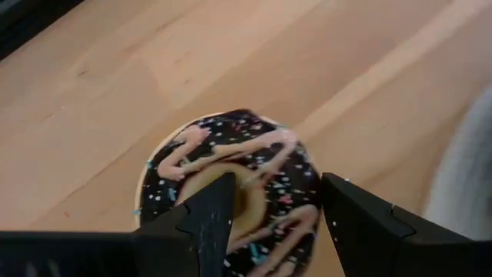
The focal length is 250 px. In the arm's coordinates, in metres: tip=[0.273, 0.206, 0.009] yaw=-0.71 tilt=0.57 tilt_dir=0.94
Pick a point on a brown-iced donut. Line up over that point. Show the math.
Brown-iced donut: at (234, 141)
Spot straight below the gripper: (271, 184)
Error right in the picture ≈ -0.015 m
Error up in the picture ≈ 0.017 m
Picture right, in the arm's axes = (cos(yaw), sin(yaw)) = (cos(-0.71), sin(-0.71)) = (0.758, -0.652)
Picture up, in the arm's axes = (-sin(yaw), cos(yaw)) = (0.652, 0.758)
Move = error right × picture right + error up × picture up = -0.015 × (0.758, -0.652) + 0.017 × (0.652, 0.758) = (0.000, 0.023) m
Goal = tip + move = (0.273, 0.206) + (0.000, 0.023) = (0.273, 0.229) m
Length of the move = √(0.000² + 0.023²) = 0.023 m
Lined up to begin with (within 0.02 m)? 0.023 ≥ 0.02, so no
